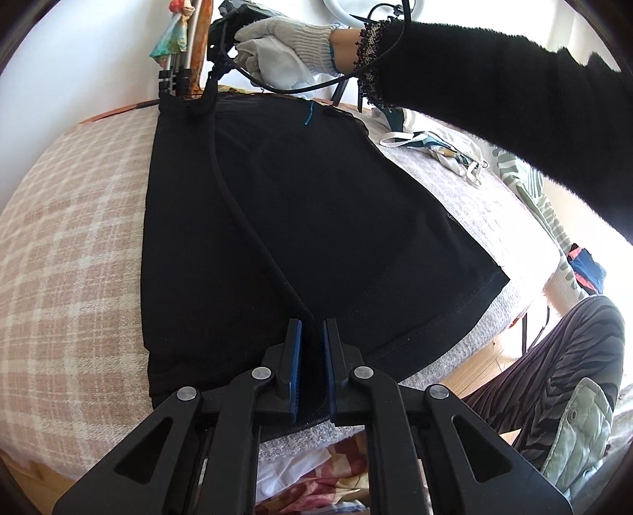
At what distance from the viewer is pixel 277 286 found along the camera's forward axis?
0.14 meters

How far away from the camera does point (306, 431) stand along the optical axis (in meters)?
0.10

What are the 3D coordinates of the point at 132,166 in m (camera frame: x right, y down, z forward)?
(-0.199, -0.106, 0.199)

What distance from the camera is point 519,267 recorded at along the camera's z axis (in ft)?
0.86

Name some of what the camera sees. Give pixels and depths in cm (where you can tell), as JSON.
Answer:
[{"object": "checked beige cloth", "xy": [71, 253]}, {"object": "black sheer garment", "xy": [316, 221], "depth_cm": 19.4}]

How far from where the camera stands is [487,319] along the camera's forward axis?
0.591ft

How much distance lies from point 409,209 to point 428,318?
129mm

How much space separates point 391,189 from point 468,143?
1.281ft

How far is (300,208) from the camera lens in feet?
0.66

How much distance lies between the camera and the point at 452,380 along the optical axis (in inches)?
21.40

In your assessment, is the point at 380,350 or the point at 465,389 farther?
the point at 465,389

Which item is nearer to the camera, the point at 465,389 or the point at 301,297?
the point at 301,297

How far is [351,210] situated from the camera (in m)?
0.21

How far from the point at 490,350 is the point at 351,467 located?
0.61 meters

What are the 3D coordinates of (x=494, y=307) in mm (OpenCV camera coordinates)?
(186, 46, 194)

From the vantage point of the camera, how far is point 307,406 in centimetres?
10.5

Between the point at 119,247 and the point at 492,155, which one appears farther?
the point at 492,155

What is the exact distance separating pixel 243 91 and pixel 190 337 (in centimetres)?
56.4
